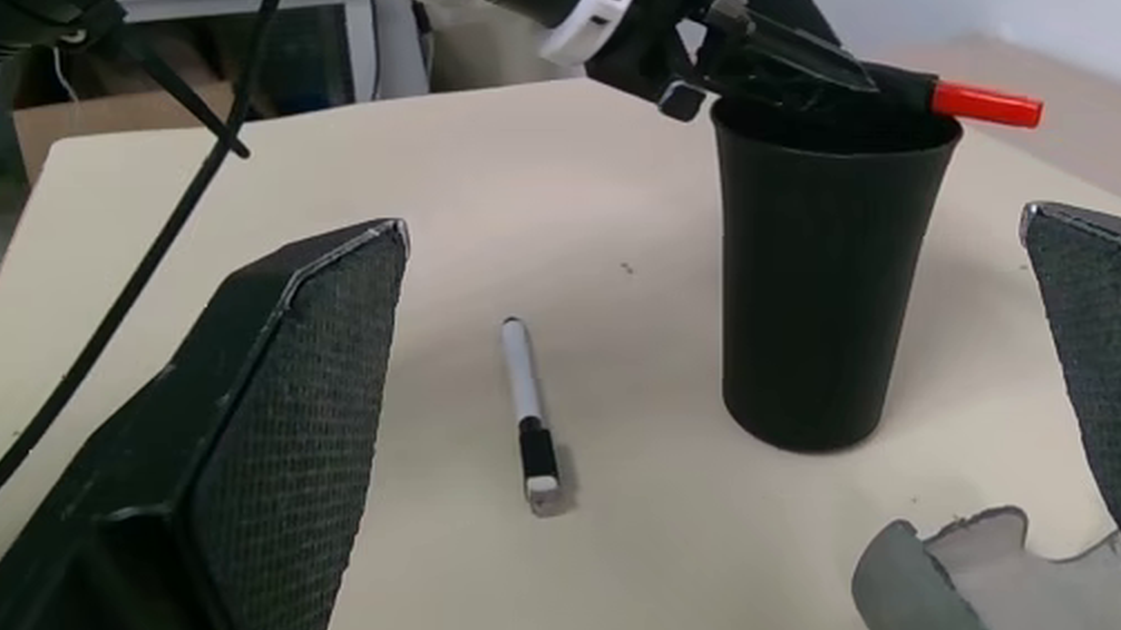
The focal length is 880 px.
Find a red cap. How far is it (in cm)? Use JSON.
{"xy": [963, 101], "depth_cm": 27.2}
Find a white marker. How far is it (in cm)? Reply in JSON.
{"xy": [538, 450], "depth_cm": 29.1}
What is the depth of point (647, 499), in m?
0.29
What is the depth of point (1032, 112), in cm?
27.1
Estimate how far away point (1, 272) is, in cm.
42.8
